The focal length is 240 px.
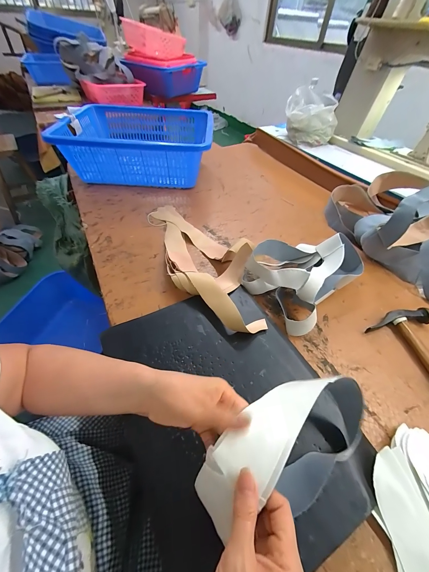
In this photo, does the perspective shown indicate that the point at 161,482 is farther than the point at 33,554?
Yes

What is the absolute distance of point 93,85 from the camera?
1.311 metres

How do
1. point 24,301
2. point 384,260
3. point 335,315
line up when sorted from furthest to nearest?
point 24,301, point 384,260, point 335,315

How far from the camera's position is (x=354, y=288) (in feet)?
1.902

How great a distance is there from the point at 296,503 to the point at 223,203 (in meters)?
0.752

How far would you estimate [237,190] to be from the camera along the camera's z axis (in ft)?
2.892

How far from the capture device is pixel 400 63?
832 millimetres

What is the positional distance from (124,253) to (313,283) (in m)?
0.466

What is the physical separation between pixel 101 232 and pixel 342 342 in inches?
26.15

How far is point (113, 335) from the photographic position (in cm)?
44.5

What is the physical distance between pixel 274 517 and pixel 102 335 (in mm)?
369

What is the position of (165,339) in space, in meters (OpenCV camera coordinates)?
(-0.092, 0.100, 0.440)

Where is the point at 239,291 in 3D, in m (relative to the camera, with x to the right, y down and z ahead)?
(0.057, 0.013, 0.528)

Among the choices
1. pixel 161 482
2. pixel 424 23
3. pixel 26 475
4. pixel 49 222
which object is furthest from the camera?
pixel 49 222

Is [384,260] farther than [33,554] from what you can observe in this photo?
Yes

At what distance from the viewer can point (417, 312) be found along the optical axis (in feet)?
1.663

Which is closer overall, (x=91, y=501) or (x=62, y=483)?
(x=62, y=483)

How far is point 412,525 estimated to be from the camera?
11.41 inches

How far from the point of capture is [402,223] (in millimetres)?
514

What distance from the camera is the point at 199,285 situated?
1.628ft

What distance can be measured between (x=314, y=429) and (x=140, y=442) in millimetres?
314

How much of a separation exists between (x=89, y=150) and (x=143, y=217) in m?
0.263

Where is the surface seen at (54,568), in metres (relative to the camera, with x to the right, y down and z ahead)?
(-0.123, 0.217, 0.181)
